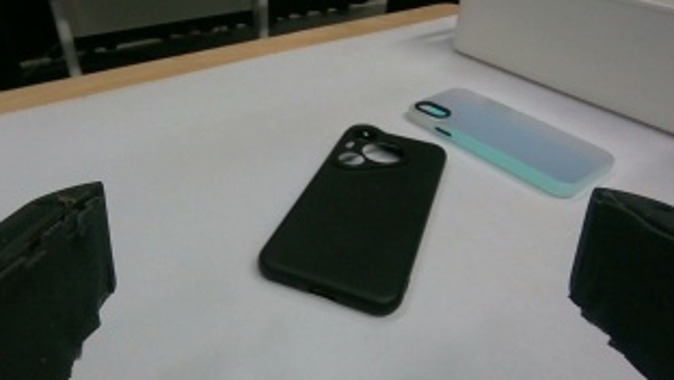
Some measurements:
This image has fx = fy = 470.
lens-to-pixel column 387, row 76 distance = 466 mm
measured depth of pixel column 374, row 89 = 439 mm
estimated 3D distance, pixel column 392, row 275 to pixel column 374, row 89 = 241 mm
